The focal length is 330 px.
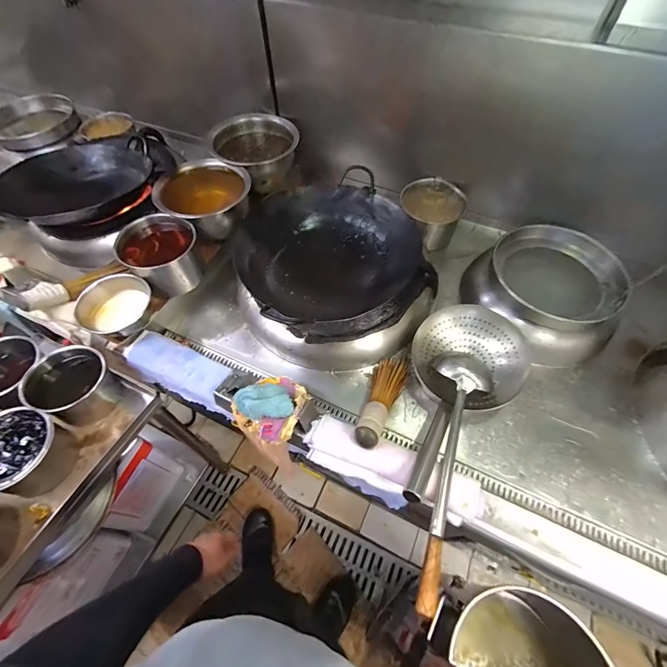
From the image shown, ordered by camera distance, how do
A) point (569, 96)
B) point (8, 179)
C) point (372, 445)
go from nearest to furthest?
point (372, 445)
point (569, 96)
point (8, 179)

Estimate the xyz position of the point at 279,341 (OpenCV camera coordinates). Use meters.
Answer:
(-0.134, 0.019, 0.822)

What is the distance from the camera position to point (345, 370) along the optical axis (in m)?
0.847

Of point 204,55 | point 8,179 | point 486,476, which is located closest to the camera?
point 486,476

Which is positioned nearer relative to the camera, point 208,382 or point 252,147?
point 208,382

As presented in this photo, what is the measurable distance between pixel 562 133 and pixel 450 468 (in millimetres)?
1010

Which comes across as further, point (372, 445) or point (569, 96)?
point (569, 96)

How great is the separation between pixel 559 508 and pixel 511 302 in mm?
491

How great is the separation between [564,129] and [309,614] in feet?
5.741

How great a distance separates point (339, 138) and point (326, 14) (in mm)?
360

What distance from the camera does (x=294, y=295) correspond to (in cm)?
81.2

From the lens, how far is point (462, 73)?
1.032 meters

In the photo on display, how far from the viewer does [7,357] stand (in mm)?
777

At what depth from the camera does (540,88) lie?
0.941 m

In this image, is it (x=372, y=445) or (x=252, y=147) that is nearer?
(x=372, y=445)

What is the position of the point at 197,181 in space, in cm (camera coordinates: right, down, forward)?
(-40.1, -44.9, 97.6)

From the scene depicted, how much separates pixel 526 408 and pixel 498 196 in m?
0.755

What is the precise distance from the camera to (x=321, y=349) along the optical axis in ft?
2.635

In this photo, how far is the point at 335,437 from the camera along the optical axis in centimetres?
64.7

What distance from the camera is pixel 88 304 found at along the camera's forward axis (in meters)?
0.828

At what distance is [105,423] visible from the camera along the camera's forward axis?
751mm

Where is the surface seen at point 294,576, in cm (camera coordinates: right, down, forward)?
(-14.2, 88.6, 120.8)

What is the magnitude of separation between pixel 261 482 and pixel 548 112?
1605 millimetres
